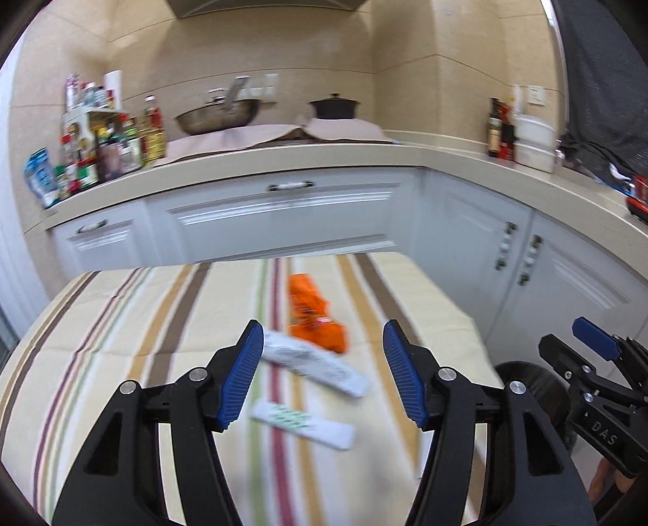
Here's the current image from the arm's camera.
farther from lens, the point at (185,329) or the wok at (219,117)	wok at (219,117)
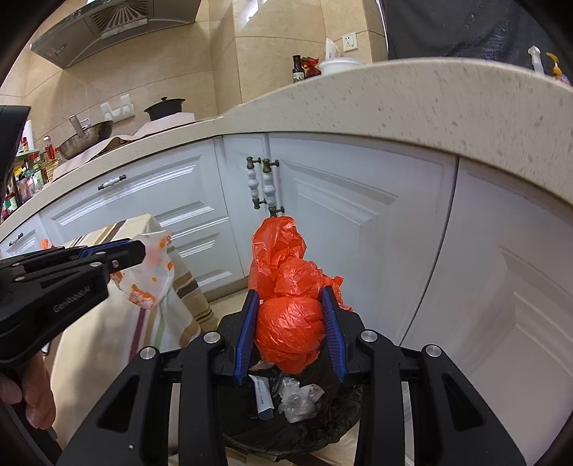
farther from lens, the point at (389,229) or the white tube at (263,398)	white tube at (263,398)
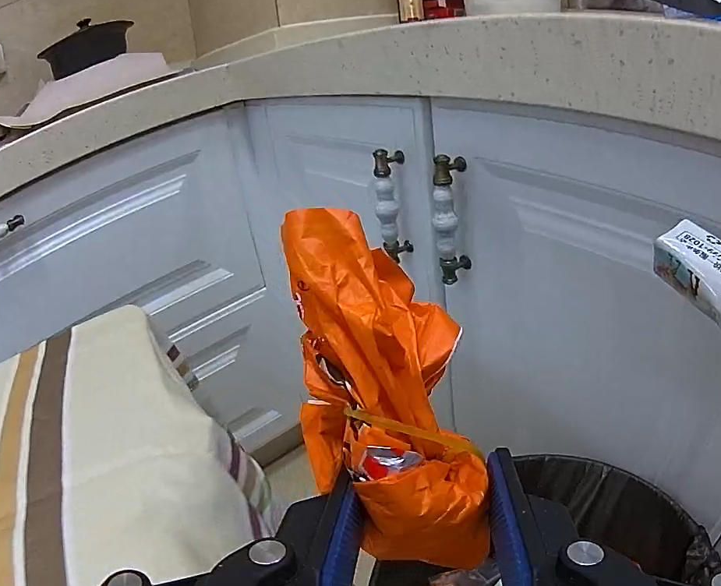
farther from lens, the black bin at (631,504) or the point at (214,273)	point at (214,273)
